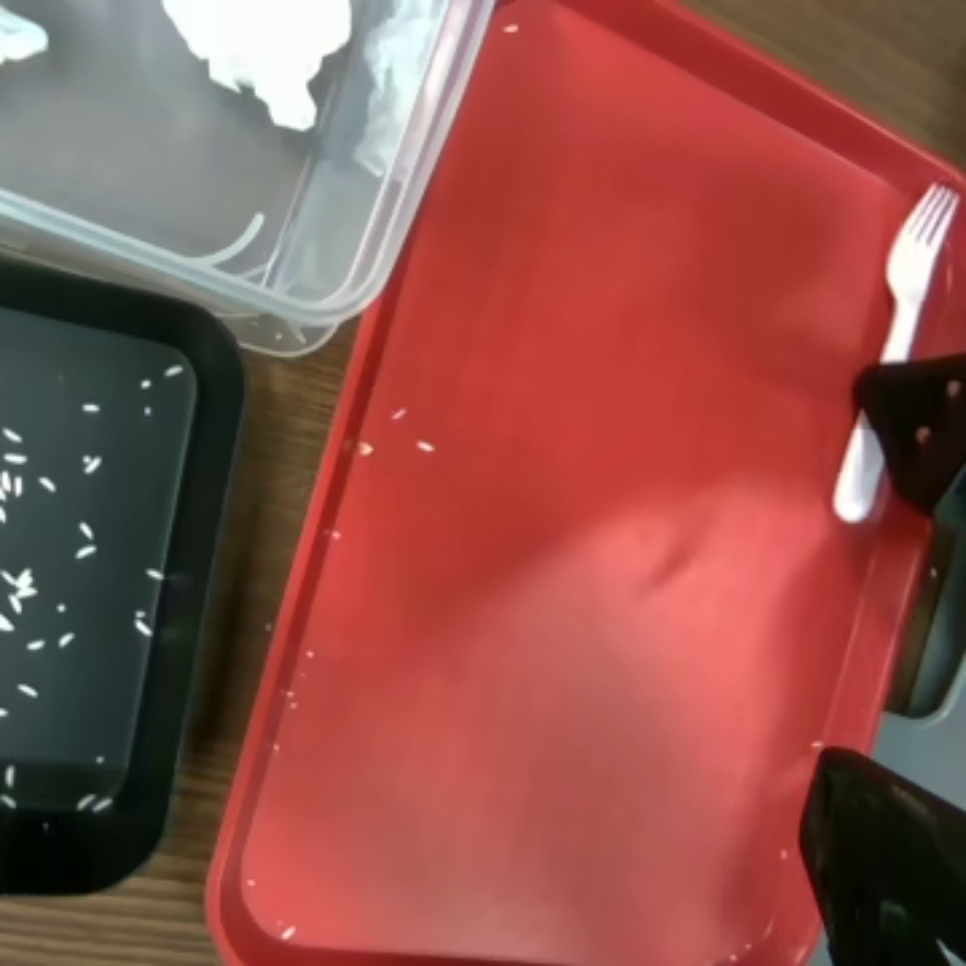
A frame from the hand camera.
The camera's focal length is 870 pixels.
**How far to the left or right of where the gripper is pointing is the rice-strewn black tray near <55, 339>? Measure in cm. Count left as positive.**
10.9

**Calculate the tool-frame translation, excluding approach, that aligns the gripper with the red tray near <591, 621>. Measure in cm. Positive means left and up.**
[-8.6, -14.1]

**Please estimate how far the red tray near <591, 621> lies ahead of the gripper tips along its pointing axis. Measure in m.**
0.235

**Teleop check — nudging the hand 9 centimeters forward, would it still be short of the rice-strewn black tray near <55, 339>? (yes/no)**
yes

